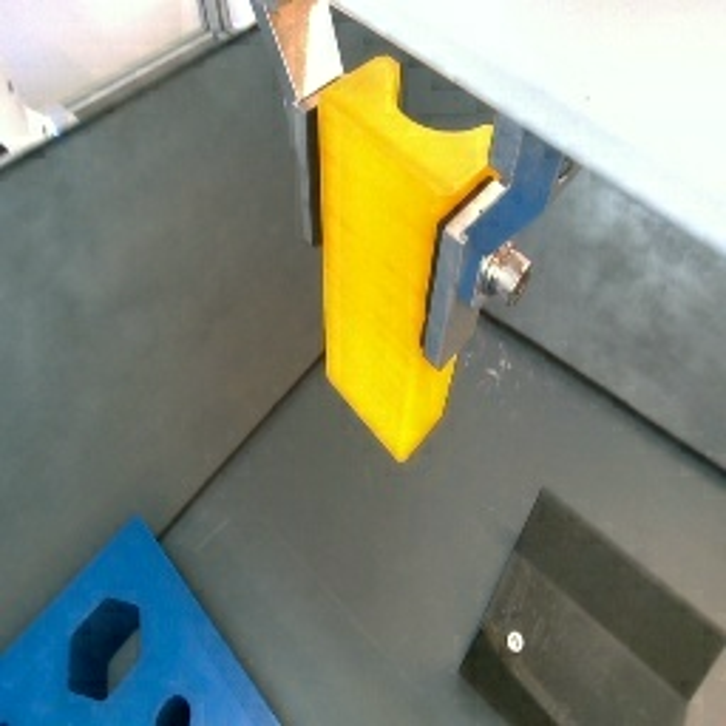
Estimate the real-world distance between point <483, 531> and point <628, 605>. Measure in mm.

98 millimetres

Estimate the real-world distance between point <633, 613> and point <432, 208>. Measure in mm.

281 millimetres

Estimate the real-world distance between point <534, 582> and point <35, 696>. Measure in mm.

310 millimetres

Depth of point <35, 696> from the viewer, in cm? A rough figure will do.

24 centimetres

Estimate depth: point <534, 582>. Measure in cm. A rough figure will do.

31 centimetres

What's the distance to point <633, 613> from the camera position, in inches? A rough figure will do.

11 inches

